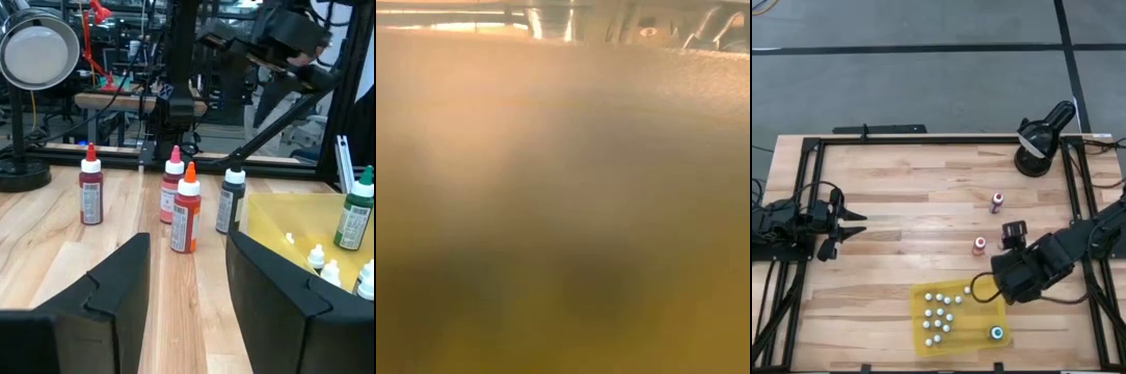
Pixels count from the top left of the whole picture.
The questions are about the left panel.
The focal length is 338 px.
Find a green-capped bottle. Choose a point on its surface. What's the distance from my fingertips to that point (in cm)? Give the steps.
Where the fingertips would meet: at (191, 248), depth ~ 11.0 cm
Green-capped bottle: at (357, 212), depth ~ 46.0 cm
Forward = object depth - fingertip depth = 46.0 - 11.0 = 35.0 cm
Right of the fingertips ~ 26.2 cm
Down from the fingertips ~ 1.2 cm
Straight-line distance = sqrt(forward**2 + right**2 + down**2) = sqrt(35.0**2 + 26.2**2 + 1.2**2) = 43.7 cm
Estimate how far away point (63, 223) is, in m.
0.506
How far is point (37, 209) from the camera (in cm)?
54.7
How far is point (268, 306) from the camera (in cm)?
7.5
